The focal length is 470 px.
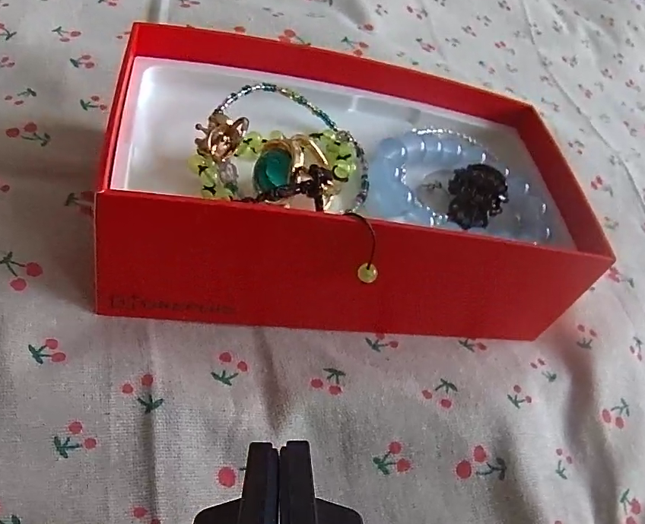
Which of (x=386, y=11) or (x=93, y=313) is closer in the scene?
(x=93, y=313)

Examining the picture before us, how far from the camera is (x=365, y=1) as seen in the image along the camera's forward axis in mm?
350

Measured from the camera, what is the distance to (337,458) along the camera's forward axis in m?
0.17

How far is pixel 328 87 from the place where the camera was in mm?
219

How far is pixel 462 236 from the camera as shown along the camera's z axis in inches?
6.50

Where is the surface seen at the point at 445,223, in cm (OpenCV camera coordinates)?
(4.5, -1.5, 20.3)

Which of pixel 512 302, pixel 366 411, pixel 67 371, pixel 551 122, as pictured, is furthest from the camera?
pixel 551 122

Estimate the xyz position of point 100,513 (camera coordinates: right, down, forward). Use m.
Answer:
(-0.060, 0.068, 0.133)

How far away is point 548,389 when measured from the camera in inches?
8.24

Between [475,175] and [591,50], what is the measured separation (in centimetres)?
35.2

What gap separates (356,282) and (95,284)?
82mm

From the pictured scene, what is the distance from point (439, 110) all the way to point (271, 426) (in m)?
0.15

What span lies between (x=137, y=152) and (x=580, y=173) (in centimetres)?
26.3

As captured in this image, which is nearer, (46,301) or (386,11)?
(46,301)

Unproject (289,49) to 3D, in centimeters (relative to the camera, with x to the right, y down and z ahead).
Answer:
(-1.2, -8.3, 20.7)

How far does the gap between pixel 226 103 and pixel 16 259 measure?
9.0cm

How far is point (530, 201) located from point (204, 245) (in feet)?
0.43

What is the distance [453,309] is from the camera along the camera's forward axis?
19.7 cm

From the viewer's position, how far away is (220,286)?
0.17 metres

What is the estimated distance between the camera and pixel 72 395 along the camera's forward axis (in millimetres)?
149

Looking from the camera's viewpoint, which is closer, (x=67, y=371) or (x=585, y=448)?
(x=67, y=371)

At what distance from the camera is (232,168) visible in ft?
0.56

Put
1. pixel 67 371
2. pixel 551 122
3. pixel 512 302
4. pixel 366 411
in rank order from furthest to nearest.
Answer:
pixel 551 122 > pixel 512 302 > pixel 366 411 > pixel 67 371
